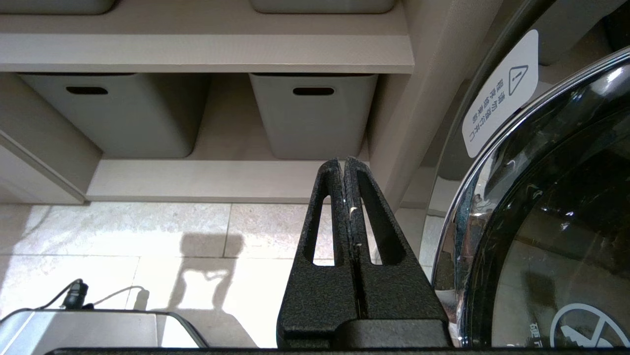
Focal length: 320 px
Give me the range from the camera to the point at (478, 103).
About 25.6 cm
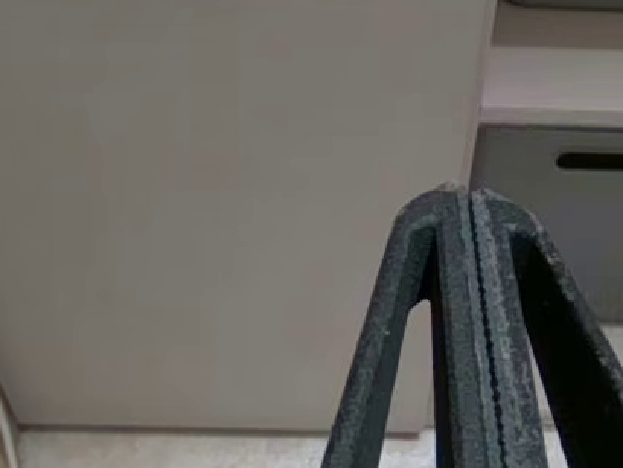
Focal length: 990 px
Give me the range from the camera to the point at (157, 394).
About 98.5 cm
